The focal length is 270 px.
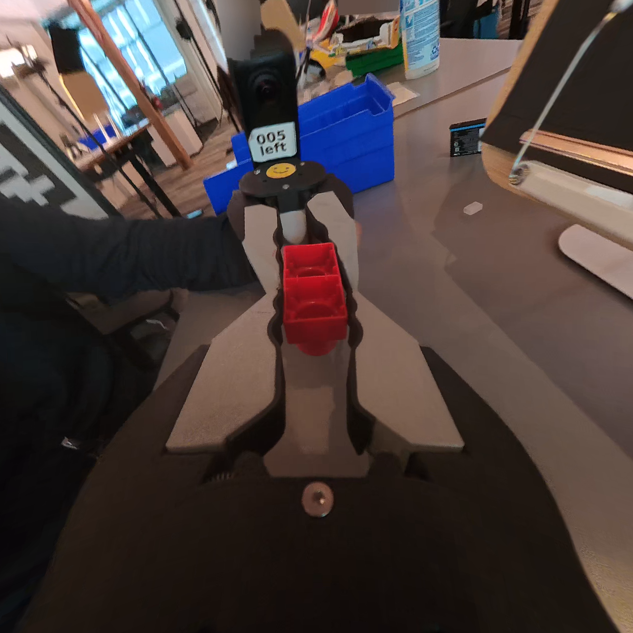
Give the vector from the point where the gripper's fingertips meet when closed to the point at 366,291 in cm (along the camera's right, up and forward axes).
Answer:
(5.3, 1.1, 12.5)

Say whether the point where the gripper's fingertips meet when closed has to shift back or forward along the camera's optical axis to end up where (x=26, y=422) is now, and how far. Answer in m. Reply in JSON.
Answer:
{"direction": "forward", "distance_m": 0.141}

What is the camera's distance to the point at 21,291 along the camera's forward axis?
0.319 metres

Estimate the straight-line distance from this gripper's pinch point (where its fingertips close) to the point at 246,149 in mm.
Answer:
523

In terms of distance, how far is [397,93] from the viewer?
26.26 inches

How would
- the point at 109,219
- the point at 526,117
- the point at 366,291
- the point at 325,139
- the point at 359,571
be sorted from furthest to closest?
1. the point at 109,219
2. the point at 325,139
3. the point at 366,291
4. the point at 526,117
5. the point at 359,571

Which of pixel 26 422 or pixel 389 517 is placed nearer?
pixel 389 517

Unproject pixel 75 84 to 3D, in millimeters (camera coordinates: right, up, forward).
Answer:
(-1537, 1477, 1691)

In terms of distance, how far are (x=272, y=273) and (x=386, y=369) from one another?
10.3cm

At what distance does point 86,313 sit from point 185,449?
0.721 meters

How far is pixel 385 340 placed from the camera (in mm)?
96

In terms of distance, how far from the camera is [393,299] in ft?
0.847

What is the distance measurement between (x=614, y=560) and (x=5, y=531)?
0.467 metres

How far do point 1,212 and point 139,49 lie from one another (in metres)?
6.813

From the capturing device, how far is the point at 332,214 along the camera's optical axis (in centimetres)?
19.3

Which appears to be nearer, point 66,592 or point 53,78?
point 66,592

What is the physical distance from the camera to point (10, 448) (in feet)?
0.904

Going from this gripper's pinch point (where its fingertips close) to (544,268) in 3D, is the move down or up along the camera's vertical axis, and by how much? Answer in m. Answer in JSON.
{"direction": "up", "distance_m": 0.026}

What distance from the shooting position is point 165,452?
0.200ft

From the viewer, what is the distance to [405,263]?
0.283 m

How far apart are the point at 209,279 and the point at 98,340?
0.668ft

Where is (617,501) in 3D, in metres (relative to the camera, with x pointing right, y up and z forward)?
(0.146, -0.090, 0.129)

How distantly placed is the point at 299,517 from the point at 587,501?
171 mm

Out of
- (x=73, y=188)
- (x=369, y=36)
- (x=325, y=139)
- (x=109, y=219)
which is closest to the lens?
(x=325, y=139)

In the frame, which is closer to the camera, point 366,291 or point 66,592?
point 66,592

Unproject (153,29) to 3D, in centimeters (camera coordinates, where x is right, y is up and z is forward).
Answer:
(-285.1, 500.3, 463.5)

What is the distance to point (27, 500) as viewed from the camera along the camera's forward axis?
10.73 inches
